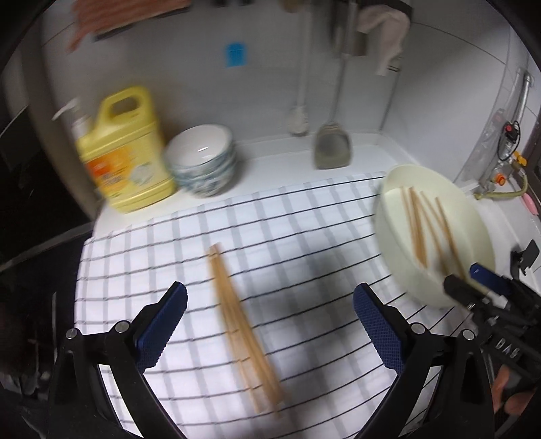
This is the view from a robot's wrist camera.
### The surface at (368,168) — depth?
17.5 inches

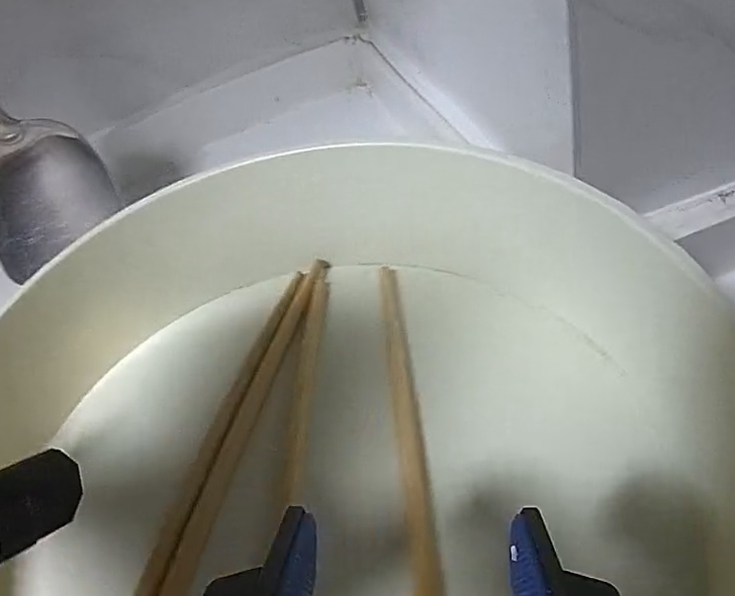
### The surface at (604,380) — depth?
7.8 inches

